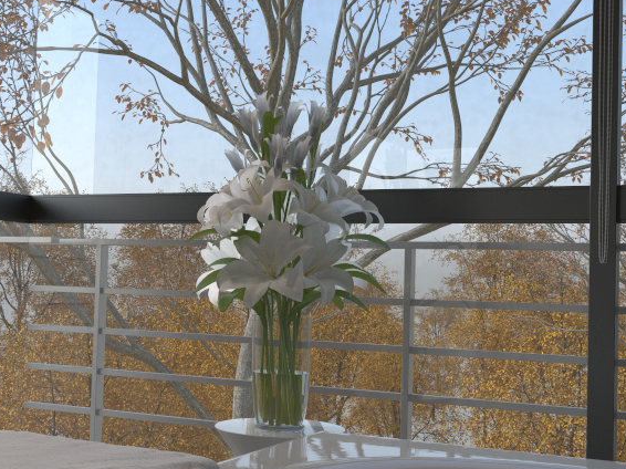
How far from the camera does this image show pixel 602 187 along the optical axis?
8.07 ft

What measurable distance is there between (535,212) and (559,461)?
86 centimetres

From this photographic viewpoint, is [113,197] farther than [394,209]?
Yes

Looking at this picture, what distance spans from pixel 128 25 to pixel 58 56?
0.51 m

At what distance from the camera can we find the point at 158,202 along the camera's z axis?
300 cm

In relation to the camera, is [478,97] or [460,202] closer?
[460,202]

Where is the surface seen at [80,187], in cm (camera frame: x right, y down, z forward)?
(-137, -28, 571)

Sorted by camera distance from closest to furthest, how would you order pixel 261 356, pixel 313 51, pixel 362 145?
pixel 261 356
pixel 313 51
pixel 362 145

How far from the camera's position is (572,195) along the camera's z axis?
8.21 feet

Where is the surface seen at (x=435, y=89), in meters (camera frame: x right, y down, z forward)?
(0.57, -0.68, 4.62)

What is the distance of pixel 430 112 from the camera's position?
475 centimetres

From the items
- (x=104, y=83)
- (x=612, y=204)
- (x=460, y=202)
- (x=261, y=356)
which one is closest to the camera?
(x=261, y=356)

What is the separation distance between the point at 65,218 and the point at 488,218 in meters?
1.37

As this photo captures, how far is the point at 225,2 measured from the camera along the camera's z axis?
5339 mm

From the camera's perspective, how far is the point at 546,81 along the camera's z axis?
14.7 feet

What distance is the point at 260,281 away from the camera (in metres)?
2.16

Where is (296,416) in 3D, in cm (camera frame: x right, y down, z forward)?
(-4, 42, 226)

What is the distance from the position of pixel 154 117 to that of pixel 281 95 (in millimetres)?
5736

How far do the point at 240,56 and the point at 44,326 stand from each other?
6.72 metres

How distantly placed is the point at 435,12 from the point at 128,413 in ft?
34.4

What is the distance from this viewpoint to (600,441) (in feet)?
7.96

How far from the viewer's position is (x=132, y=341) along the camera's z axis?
15210 millimetres

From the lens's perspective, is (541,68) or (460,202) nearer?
(460,202)
